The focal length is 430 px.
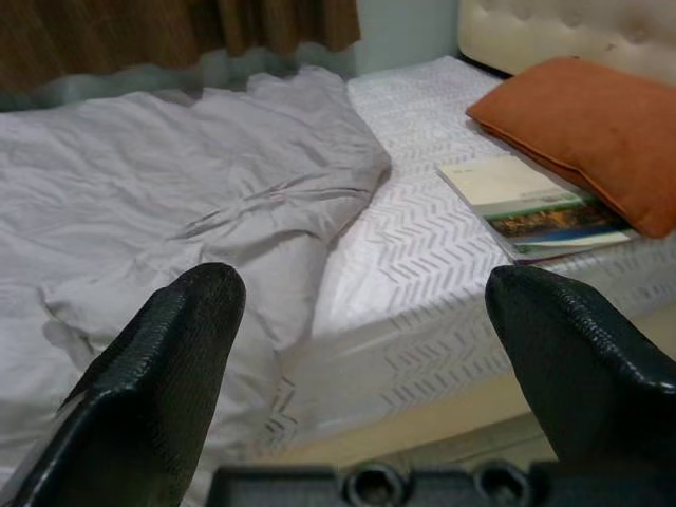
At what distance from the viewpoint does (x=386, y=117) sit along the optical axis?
99.8cm

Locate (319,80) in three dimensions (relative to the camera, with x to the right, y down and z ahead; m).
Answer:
(-0.050, -0.446, 1.137)

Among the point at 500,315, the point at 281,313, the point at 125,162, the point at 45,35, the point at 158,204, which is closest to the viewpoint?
the point at 500,315

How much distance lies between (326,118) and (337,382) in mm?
605

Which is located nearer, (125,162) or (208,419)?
(208,419)

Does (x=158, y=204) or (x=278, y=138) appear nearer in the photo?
(x=158, y=204)

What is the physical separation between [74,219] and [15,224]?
94 millimetres

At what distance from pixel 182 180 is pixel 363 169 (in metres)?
0.342

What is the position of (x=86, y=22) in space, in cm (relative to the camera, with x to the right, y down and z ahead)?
(-58.7, -52.7, 99.7)

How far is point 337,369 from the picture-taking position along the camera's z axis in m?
0.550

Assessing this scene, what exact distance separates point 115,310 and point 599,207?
67.2cm

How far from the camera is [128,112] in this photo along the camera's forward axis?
1.050m

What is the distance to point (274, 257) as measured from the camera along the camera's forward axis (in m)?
0.528

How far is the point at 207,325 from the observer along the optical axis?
0.079 m

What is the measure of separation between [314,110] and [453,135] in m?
0.325

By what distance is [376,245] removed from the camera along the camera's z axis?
2.027ft

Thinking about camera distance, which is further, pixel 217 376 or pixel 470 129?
pixel 470 129

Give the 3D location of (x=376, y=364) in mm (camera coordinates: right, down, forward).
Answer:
(51, 153, 567)

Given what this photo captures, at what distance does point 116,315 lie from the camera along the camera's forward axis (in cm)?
45.1

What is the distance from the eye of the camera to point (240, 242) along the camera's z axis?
52.8 cm

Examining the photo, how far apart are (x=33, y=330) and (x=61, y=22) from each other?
86.6cm

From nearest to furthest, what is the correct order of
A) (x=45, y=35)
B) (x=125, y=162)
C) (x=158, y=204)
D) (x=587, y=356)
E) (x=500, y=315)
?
(x=587, y=356), (x=500, y=315), (x=158, y=204), (x=125, y=162), (x=45, y=35)

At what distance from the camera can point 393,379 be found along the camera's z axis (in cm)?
58.8
